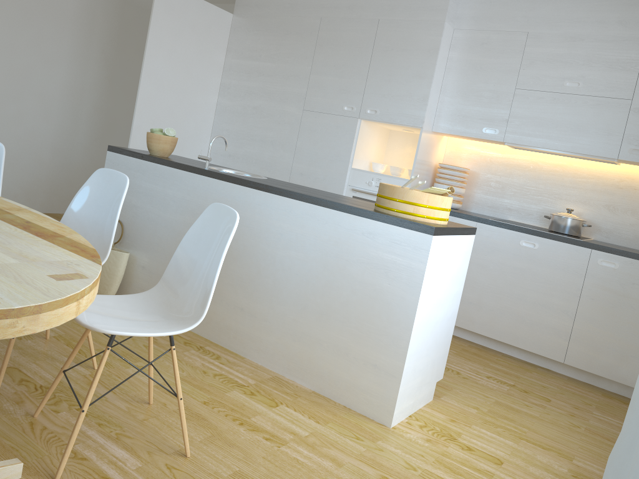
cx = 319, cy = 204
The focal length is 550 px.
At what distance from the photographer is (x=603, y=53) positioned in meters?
3.92

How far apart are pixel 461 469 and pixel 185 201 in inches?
81.5

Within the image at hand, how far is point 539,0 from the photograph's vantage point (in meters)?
4.17

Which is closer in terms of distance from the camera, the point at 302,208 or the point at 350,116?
the point at 302,208

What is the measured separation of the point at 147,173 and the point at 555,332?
296 centimetres

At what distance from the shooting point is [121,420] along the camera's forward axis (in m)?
2.15

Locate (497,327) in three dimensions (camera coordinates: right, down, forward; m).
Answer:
(1.30, 0.90, 4.05)

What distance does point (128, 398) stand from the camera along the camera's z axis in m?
2.32

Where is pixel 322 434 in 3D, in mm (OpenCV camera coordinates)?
(12, 979, 2353)

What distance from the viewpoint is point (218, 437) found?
216cm

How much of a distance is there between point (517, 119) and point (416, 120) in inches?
30.2

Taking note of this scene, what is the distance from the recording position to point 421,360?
106 inches

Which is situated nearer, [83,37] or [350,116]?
[350,116]

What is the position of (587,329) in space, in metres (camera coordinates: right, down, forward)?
(1.81, 0.84, 3.73)

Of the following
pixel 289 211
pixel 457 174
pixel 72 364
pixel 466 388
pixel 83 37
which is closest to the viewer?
pixel 72 364

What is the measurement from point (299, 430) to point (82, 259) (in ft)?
4.10

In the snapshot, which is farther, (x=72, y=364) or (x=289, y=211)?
(x=289, y=211)

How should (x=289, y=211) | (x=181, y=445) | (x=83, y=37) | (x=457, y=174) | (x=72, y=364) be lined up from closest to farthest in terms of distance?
1. (x=181, y=445)
2. (x=72, y=364)
3. (x=289, y=211)
4. (x=457, y=174)
5. (x=83, y=37)

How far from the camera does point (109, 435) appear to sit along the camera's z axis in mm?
2031

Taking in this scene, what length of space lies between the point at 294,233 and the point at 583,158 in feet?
8.35

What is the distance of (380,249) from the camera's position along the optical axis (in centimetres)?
260

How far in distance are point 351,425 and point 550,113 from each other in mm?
2802

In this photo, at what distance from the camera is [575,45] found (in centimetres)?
402
